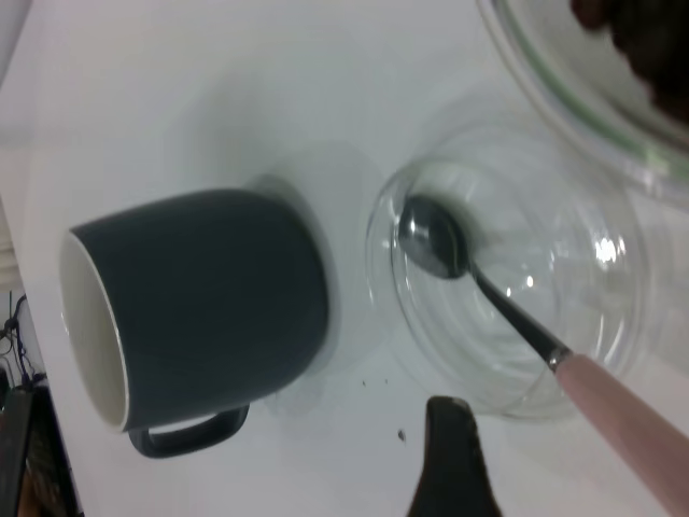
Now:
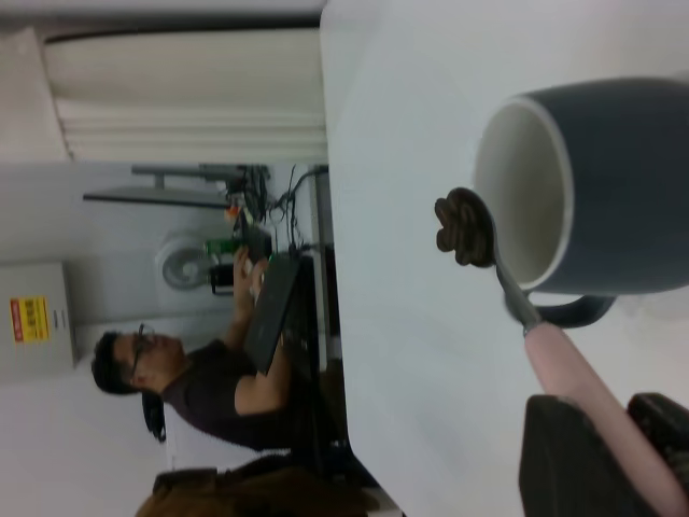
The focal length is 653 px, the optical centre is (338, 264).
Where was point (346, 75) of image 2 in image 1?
[17, 197]
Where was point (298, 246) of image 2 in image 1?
[31, 376]
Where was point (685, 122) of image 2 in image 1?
[233, 237]
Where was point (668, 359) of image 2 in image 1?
[308, 451]
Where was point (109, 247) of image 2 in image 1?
out of view
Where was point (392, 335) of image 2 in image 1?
[113, 466]
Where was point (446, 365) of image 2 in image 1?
[161, 490]
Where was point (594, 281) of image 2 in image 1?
[181, 410]
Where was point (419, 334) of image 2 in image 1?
[133, 461]
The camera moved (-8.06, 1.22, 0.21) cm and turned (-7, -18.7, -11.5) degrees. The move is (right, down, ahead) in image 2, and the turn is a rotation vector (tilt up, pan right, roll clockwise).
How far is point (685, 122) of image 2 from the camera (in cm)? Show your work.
Same point in image 1: (233, 237)
Lens distortion: small
With the camera's turn undone = (233, 237) rotated by (7, 18.7, 11.5) degrees = (463, 157)
Shift in x = 463 - 685 = -222 px
Pixels from centre = 463 - 338 = 125 px
Depth = (focal length * move right - pixels from centre * move ahead) / shift = (653 * (-8.06) - 125 * 0.21) / (-222) = (-5263.18 - 26.25) / (-222) = -5289.43 / (-222) = 23.8 cm
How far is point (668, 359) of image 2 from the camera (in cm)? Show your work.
Same point in image 1: (308, 451)
Lens distortion: small
With the camera's turn undone = (308, 451) rotated by (7, 18.7, 11.5) degrees = (493, 383)
Shift in x = 493 - 668 = -175 px
Pixels from centre = 493 - 338 = 155 px
Depth = (focal length * move right - pixels from centre * move ahead) / shift = (653 * (-8.06) - 155 * 0.21) / (-175) = (-5263.18 - 32.55) / (-175) = -5295.73 / (-175) = 30.3 cm
